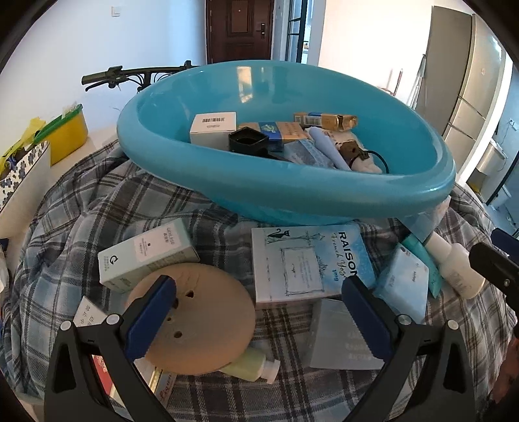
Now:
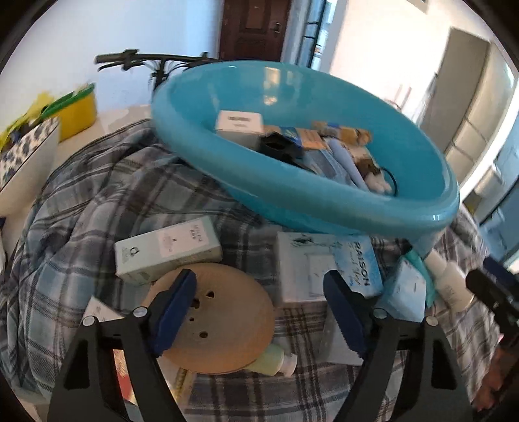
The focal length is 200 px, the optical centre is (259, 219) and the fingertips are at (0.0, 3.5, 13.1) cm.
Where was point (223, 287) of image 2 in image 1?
[203, 288]
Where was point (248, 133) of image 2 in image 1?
[221, 133]
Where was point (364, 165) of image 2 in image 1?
[348, 149]
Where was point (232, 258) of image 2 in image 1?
[210, 259]
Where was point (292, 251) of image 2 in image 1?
[267, 247]
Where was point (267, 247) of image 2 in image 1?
[244, 245]
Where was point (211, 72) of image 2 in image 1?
[182, 79]
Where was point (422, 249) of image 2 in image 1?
[421, 232]
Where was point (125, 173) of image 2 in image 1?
[111, 186]
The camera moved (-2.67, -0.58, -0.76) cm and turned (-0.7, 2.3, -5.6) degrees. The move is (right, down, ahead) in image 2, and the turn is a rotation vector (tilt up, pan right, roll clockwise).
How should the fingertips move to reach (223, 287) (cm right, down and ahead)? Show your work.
Same point in image 1: (203, 288)
Lens distortion: too large to triangulate
Depth: about 11.9 cm
Right of the camera: about -2.2 cm
Down from the camera: about 4.3 cm
From the fingertips = (right, down, depth) - fingertips = (-2.2, 4.3, 11.9) - (0.0, 3.5, 13.1) = (-2.2, 0.8, -1.2) cm
Is that point where the fingertips would close? maybe
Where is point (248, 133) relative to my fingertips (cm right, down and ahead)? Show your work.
Same point in image 1: (221, 133)
Lens distortion: too large to triangulate
Depth: about 20.0 cm
Right of the camera: about -1.1 cm
Down from the camera: about -9.2 cm
From the fingertips = (right, down, depth) - fingertips = (-1.1, -9.2, 20.0) - (0.0, 3.5, 13.1) = (-1.1, -12.7, 6.9) cm
Is that point where the fingertips would close? no
